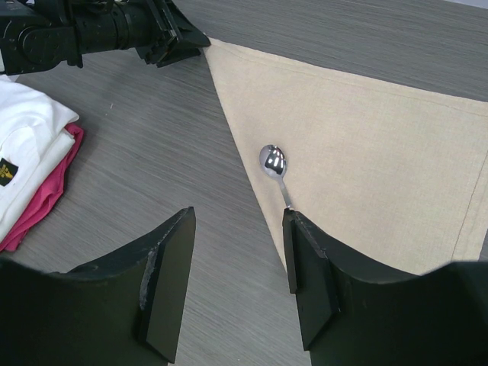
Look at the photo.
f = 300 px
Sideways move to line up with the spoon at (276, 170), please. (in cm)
4.5 cm right, more or less.
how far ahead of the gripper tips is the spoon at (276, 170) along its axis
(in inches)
7.6 in from the fingertips.
